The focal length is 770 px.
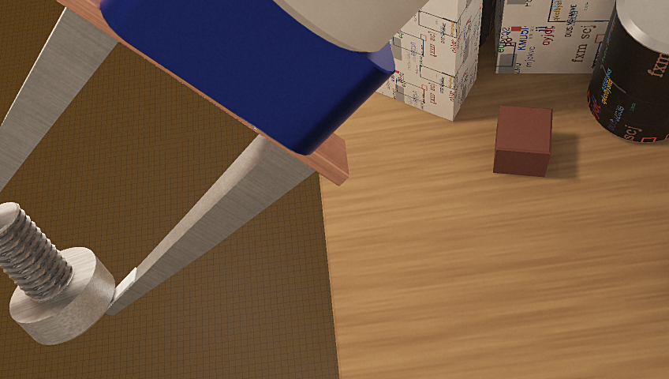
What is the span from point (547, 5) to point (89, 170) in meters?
1.134

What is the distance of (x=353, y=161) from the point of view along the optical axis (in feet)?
1.863

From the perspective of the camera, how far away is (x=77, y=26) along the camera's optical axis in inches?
8.74

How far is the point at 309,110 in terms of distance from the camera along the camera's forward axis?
0.762 ft

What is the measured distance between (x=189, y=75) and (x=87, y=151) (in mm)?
1337

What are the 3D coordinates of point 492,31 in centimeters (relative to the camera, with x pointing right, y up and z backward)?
(12.5, 12.5, -60.6)

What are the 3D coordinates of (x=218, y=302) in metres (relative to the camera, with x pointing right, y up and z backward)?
(-0.200, -0.194, -1.314)

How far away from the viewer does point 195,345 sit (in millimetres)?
1284

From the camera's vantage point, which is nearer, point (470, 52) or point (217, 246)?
point (470, 52)

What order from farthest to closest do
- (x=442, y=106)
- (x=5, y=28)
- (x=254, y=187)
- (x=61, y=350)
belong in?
(x=5, y=28) > (x=61, y=350) > (x=442, y=106) > (x=254, y=187)

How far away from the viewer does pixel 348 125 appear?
1.910 feet

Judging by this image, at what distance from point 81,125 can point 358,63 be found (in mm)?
1390

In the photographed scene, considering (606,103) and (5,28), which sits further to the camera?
(5,28)

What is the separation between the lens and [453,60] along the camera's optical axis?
50.6 centimetres

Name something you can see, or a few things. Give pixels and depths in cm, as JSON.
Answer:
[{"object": "cube", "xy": [523, 140], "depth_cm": 51.9}, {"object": "bolt", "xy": [50, 281], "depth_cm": 28.8}]

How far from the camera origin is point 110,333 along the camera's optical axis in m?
1.311

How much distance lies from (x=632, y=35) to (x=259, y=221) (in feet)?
3.201

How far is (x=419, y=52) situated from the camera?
1.699 ft
